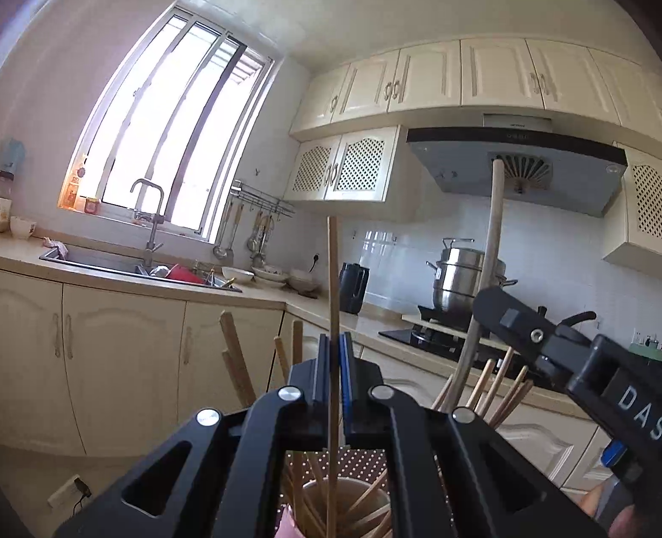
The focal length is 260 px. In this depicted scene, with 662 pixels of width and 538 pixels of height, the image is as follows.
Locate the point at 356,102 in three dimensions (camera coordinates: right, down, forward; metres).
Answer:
(0.138, -0.907, 1.216)

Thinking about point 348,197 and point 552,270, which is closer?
point 552,270

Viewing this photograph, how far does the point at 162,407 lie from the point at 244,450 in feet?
3.12

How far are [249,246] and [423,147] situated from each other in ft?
3.57

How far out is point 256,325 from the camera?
37.70 inches

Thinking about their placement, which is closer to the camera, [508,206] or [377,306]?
[508,206]

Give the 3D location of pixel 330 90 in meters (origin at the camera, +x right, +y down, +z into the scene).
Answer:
(-0.003, -1.120, 1.374)

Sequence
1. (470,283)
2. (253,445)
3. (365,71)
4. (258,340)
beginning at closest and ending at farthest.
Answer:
(253,445) → (470,283) → (258,340) → (365,71)

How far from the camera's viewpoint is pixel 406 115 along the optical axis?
1.05 meters

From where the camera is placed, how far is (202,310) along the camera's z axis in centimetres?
78.2

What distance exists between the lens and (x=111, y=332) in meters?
0.55

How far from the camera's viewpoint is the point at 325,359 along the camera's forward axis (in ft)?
0.33

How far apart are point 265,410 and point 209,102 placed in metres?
1.66

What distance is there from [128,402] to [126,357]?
169 millimetres

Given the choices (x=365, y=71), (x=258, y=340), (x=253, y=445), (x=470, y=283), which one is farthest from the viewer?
(x=365, y=71)

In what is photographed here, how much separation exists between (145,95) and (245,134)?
2.217ft

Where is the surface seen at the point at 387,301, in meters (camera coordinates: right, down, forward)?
(0.308, 0.179, 1.414)

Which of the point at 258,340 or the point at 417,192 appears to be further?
the point at 417,192

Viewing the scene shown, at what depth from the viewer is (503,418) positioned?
11.7 centimetres

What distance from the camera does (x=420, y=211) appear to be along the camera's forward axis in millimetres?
1361

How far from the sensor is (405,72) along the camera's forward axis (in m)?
1.03

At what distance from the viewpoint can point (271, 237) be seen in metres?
1.61

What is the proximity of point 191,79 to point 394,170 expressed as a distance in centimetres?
126.5
